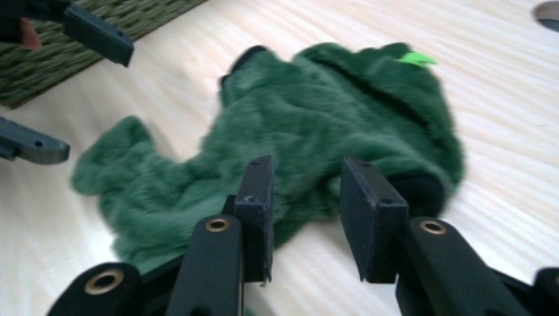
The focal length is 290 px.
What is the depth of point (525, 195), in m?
0.175
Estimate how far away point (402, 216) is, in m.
0.070
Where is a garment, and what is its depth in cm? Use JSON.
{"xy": [317, 112], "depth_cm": 16.9}
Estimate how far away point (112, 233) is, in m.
0.193
